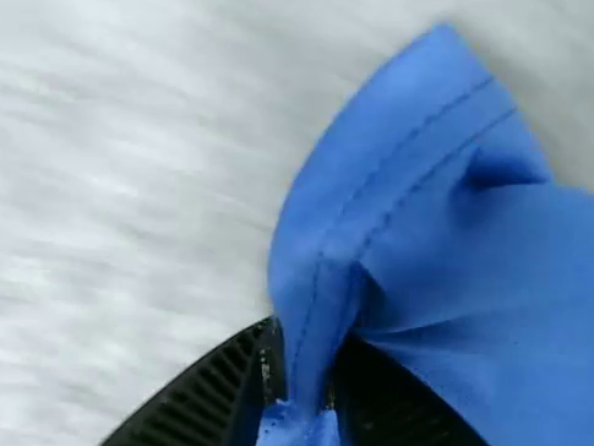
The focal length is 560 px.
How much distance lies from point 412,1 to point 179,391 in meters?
0.076

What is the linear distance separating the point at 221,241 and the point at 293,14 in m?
0.044

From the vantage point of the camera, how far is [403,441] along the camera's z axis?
8.9 centimetres

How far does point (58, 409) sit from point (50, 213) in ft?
0.182

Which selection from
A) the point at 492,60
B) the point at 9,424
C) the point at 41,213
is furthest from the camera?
the point at 9,424

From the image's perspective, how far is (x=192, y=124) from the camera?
0.097m

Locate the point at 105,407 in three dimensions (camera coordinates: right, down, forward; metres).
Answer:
(-0.046, 0.045, 0.136)

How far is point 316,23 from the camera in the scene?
88mm

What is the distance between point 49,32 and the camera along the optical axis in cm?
9.1

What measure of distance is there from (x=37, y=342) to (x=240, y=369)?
4.9cm

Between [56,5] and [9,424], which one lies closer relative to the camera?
[56,5]

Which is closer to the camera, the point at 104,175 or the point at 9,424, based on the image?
the point at 104,175

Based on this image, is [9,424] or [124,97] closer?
[124,97]

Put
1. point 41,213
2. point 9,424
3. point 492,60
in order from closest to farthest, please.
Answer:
point 492,60
point 41,213
point 9,424

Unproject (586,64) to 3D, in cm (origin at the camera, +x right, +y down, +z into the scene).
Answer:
(4.5, -2.5, 8.6)

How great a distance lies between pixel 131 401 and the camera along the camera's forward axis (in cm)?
13.4

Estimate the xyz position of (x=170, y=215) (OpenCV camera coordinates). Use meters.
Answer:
(-0.024, -0.001, 0.106)

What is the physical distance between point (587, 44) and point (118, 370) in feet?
0.371

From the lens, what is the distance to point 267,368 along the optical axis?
0.384 ft

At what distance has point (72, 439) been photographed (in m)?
0.143

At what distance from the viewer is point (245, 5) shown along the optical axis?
0.087m

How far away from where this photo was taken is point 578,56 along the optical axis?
8.6 cm
